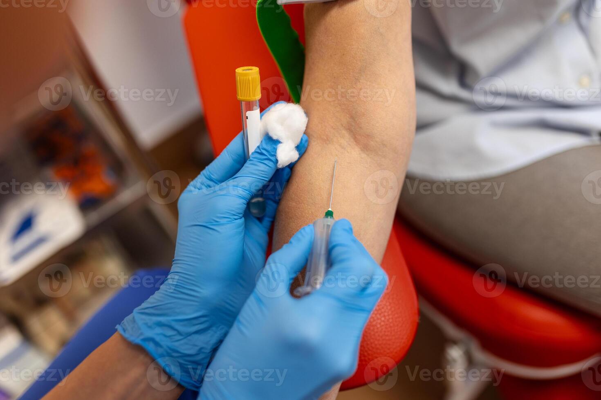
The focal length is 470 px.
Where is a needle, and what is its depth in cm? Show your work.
Position in the image: (333, 184)
Edge pixels: (330, 210), (336, 158)
Apparent size = sqrt((336 - 330)**2 + (210 - 158)**2) = 52 px
Physical size ~ 3.6 cm
Distance = focal length * physical size / apparent size = 470 * 3.6 / 52 = 32.5 cm
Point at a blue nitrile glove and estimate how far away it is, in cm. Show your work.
Position in the image: (211, 261)
Edge pixels: (166, 371), (267, 135)
Apparent size = sqrt((267 - 166)**2 + (371 - 135)**2) = 257 px
Physical size ~ 18.4 cm
Distance = focal length * physical size / apparent size = 470 * 18.4 / 257 = 33.6 cm
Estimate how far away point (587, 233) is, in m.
0.334
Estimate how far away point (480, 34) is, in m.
0.363
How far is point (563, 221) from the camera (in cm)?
33.9
